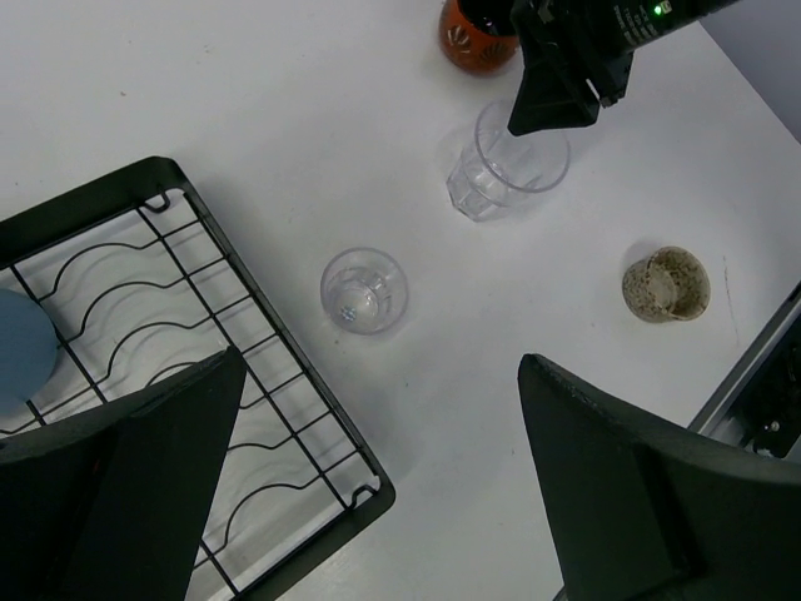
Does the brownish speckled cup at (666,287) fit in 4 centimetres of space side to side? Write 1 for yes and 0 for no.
0

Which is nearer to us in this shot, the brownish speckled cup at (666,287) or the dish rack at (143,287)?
the dish rack

